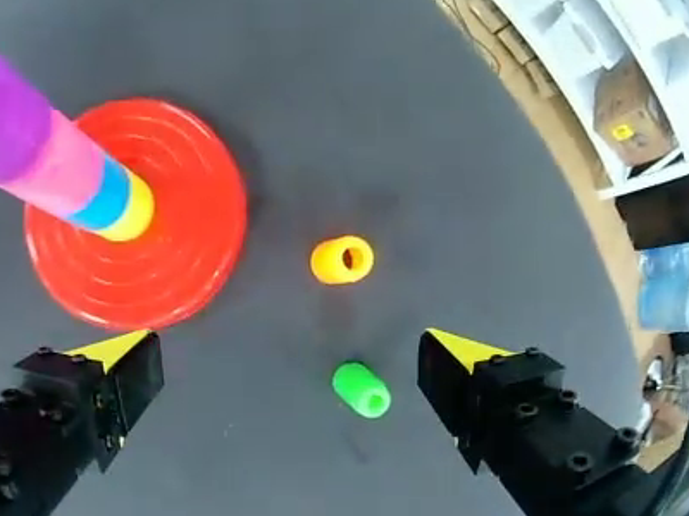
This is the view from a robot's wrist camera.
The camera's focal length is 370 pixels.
how far away is point (498, 183) from the camera in this shot
No need to be exact.
32 cm
distance camera point (572, 104)
No need to be exact.
116 cm
What's the camera depth reading for point (321, 377)? No need to be exact.
26 cm
Say which is nearer to the lens: point (183, 49) or point (85, 286).
point (85, 286)
